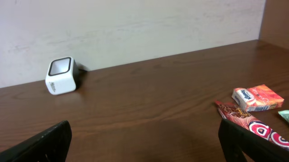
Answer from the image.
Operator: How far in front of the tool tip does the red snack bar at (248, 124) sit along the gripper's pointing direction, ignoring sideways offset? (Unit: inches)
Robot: 5.1 inches.
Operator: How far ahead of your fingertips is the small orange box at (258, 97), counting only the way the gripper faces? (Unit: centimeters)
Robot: 19.0 centimeters.
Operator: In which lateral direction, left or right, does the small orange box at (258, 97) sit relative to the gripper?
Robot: Right.
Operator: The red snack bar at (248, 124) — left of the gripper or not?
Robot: No.
